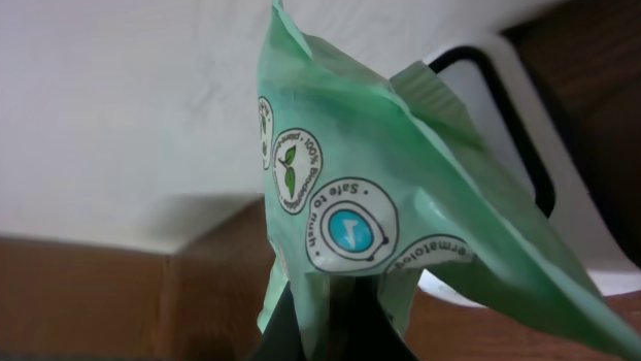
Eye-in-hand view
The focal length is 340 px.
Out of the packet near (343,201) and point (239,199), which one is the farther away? It would be point (239,199).
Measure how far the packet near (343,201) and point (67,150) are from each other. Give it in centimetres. About 40.3 centimeters apart.
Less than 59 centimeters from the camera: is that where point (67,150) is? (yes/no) yes
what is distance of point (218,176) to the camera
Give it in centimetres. The depth is 43.2 centimeters.
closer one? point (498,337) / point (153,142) point (498,337)
